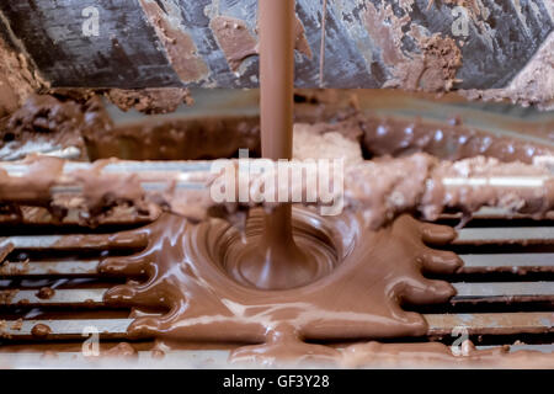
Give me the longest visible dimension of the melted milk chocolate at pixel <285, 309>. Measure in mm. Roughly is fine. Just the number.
220

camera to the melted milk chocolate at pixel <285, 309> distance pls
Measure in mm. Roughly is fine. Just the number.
488

